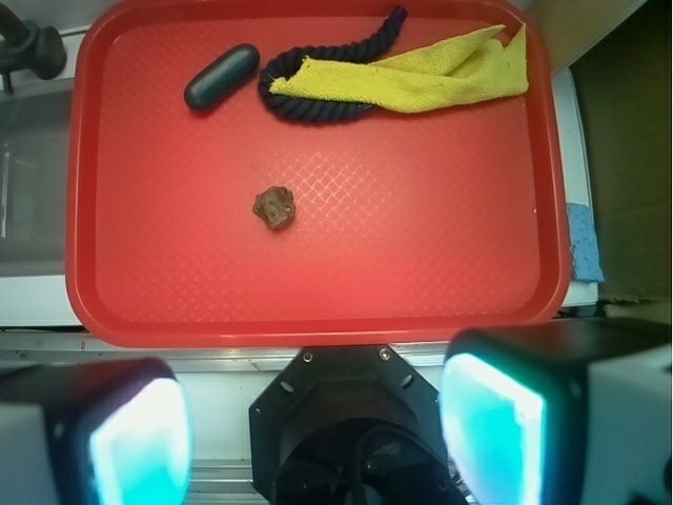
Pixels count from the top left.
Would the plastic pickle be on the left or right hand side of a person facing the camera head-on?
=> Right.
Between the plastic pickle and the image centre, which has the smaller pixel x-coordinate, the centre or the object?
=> The object.
